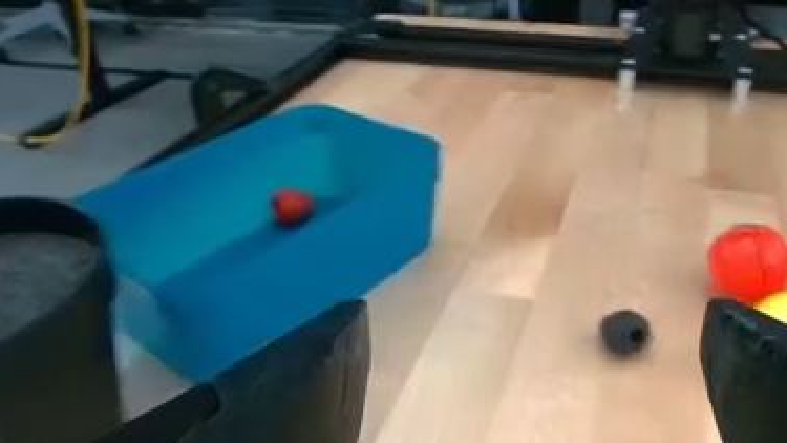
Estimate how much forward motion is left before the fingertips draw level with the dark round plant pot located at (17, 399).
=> Approx. 4 inches.
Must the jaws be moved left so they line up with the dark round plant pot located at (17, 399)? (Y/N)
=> Y.
